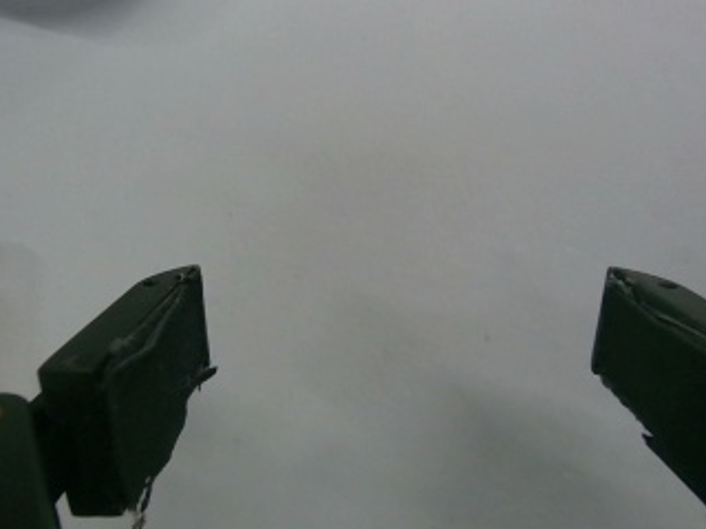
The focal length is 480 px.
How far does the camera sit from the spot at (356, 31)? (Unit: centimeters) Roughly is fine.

21

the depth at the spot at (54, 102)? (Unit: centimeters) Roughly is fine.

19

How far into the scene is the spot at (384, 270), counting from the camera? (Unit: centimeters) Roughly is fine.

15

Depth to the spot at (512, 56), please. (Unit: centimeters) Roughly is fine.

20

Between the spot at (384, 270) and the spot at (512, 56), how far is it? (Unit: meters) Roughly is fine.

0.12

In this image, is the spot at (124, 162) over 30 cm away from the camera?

nope

